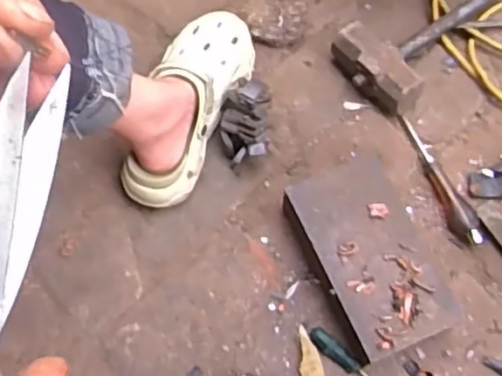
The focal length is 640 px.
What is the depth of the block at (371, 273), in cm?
75.0
